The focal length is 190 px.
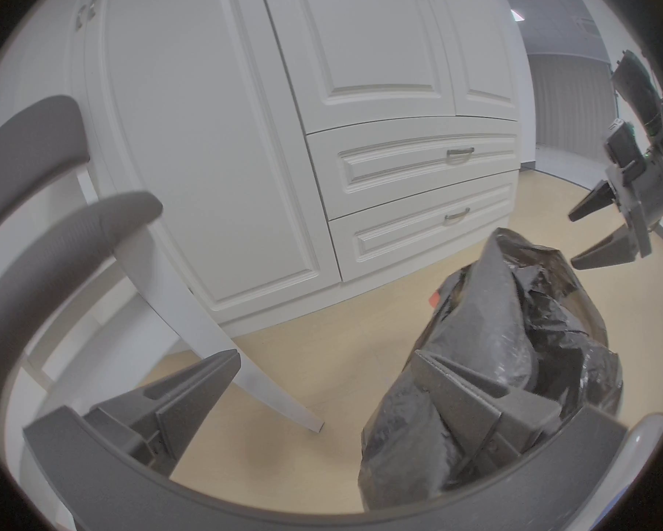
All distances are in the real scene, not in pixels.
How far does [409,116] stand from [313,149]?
232 mm

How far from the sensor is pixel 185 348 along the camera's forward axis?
0.51m

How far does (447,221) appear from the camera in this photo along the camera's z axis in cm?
51.2

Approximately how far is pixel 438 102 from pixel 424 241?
0.37 metres

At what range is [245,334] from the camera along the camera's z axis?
0.53 m

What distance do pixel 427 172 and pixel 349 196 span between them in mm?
216

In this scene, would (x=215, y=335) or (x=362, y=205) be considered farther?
(x=362, y=205)

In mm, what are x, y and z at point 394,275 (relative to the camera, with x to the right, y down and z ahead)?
(194, 31, 570)

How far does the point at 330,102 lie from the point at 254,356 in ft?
2.02

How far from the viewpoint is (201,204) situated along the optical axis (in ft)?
1.02

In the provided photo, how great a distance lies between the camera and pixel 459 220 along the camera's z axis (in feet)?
1.72

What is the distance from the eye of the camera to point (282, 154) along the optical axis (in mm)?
312

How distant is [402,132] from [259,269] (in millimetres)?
444

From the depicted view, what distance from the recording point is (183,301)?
0.10 meters

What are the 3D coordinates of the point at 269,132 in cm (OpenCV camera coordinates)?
(-10.9, -23.7, 28.5)

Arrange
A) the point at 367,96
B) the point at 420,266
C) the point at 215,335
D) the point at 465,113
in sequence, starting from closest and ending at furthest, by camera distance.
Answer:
the point at 215,335, the point at 367,96, the point at 465,113, the point at 420,266

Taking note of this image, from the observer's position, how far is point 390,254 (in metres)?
0.51

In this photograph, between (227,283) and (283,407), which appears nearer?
(283,407)

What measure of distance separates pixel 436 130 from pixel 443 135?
0.093 feet

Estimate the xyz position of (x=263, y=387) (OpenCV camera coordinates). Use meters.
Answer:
(-0.069, 0.125, 0.166)

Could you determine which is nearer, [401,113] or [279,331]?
[401,113]

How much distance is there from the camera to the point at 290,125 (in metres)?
0.29

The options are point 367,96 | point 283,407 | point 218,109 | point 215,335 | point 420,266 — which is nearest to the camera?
point 215,335
